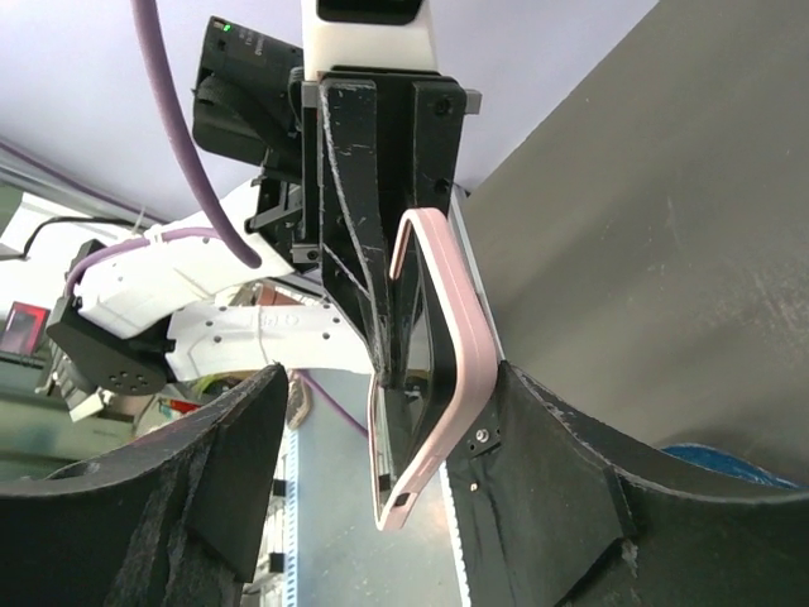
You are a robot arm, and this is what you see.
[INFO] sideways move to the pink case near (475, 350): 23 millimeters to the right
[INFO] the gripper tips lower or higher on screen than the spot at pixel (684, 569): higher
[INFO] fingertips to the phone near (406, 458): 46 millimeters
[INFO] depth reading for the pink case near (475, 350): 131 millimeters
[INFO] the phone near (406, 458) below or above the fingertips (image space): below
